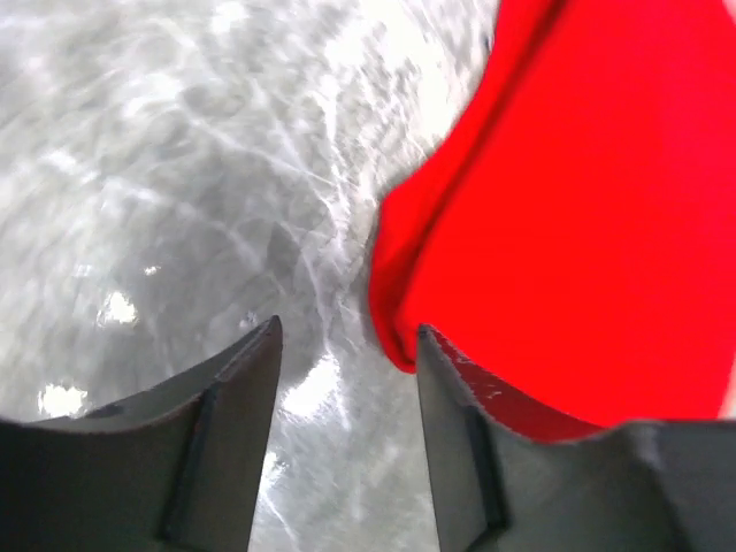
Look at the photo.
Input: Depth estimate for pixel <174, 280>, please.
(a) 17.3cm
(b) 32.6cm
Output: a
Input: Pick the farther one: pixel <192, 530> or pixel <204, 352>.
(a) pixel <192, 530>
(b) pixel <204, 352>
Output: b
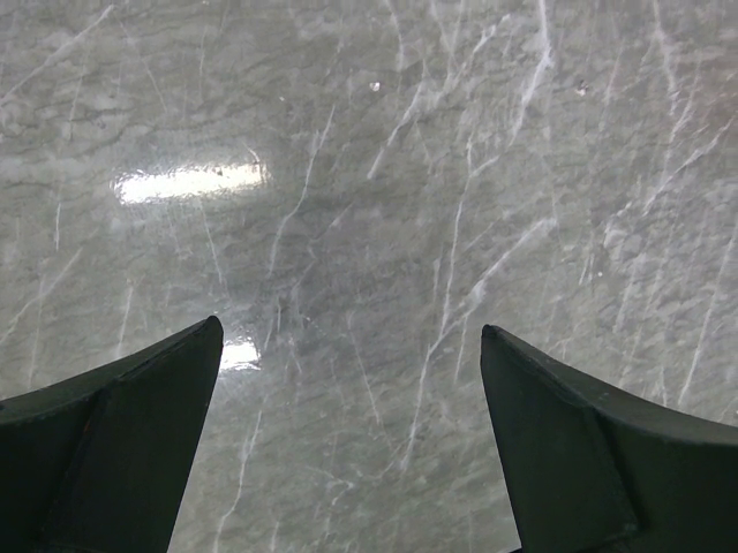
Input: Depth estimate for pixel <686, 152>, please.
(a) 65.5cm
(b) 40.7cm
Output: b
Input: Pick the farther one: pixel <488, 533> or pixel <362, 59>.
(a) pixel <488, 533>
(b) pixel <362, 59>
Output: a
